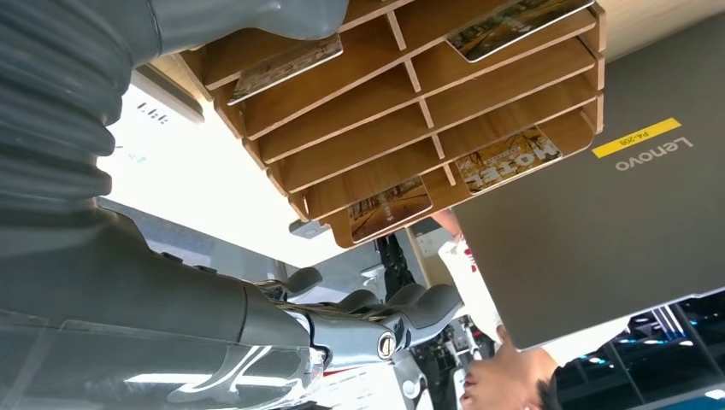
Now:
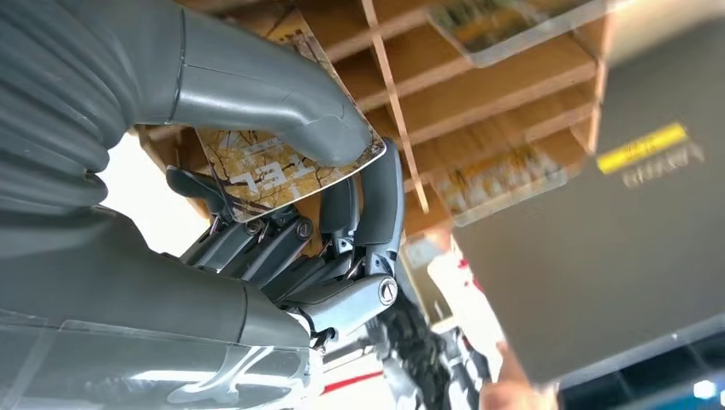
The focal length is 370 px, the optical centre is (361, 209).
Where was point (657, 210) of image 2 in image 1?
[644, 191]
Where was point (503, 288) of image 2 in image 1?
[498, 258]
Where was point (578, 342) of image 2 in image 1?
[562, 306]
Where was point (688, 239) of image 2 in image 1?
[670, 218]
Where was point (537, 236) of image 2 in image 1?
[532, 213]
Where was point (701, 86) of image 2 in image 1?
[697, 77]
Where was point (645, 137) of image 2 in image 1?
[639, 124]
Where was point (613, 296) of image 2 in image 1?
[597, 267]
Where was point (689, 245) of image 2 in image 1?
[670, 223]
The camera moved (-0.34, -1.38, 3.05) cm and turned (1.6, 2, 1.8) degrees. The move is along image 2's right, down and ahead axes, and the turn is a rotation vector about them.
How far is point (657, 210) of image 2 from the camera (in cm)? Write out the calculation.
Match in image 1: (644, 191)
Lens distortion: small
Without the rotation = (644, 191) rotated by (-1.6, -2, -1.8) degrees = (623, 193)
Shift in x = 623 − 657 = -34 px
Pixels from centre = 623 − 361 = 262 px
Depth = (focal length × move right − pixels from centre × move ahead) ÷ shift = (370 × (-0.34) − 262 × 3.05) ÷ (-34) = (-125.8 − 799.1) ÷ (-34) = -924.9 ÷ (-34) = 27.2 cm
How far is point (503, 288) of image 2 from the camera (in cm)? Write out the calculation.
Match in image 1: (498, 258)
Lens distortion: small
Without the rotation = (498, 258) rotated by (-1.6, -2, -1.8) degrees = (486, 264)
Shift in y = 264 − 288 = -24 px
Pixels from centre = 264 − 209 = 55 px
Depth = (focal length × move down − pixels from centre × move ahead) ÷ shift = (370 × (-1.38) − 55 × 3.05) ÷ (-24) = (-510.6 − 167.75) ÷ (-24) = -678.35 ÷ (-24) = 28.3 cm
